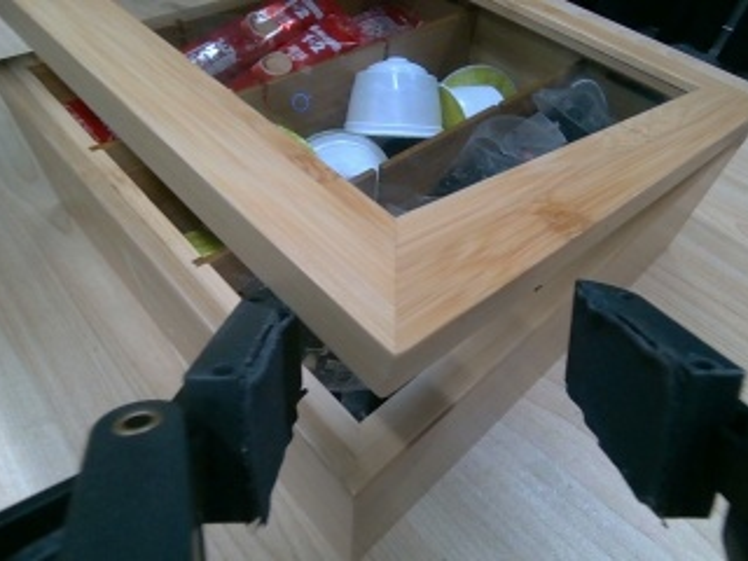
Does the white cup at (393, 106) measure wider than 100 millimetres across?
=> No
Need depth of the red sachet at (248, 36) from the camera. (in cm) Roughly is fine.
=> That's 24 centimetres.
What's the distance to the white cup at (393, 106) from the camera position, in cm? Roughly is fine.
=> It's roughly 22 centimetres from the lens.
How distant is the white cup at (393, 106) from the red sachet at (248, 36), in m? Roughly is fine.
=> About 0.08 metres apart.
